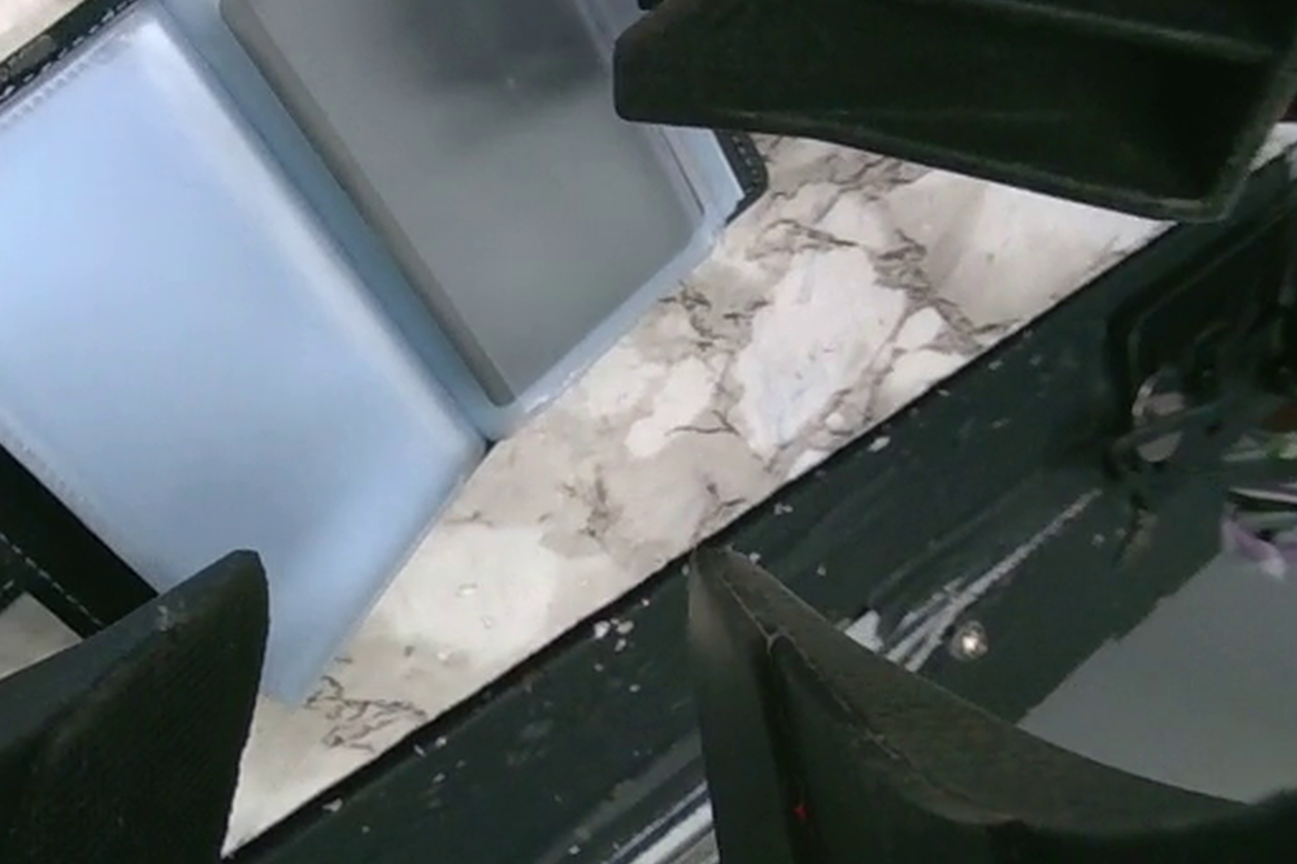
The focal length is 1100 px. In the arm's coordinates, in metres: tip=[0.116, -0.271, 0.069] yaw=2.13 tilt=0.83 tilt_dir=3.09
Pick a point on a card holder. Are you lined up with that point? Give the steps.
Card holder: at (135, 310)
Where the gripper would land, going straight down: (347, 497)
Error right in the picture ≈ -0.032 m
Error up in the picture ≈ 0.034 m
Picture right, in the arm's axes = (cos(yaw), sin(yaw)) = (cos(2.13), sin(2.13)) = (-0.531, 0.848)
Picture up, in the arm's axes = (-sin(yaw), cos(yaw)) = (-0.848, -0.531)
Move = error right * picture right + error up * picture up = -0.032 * (-0.531, 0.848) + 0.034 * (-0.848, -0.531) = (-0.012, -0.045) m
Target = tip + move = (0.116, -0.271) + (-0.012, -0.045) = (0.104, -0.316) m
Distance to move = sqrt((-0.012)^2 + (-0.045)^2) = 0.047 m
Lined up (within 0.02 m)? 0.047 >= 0.02, so no
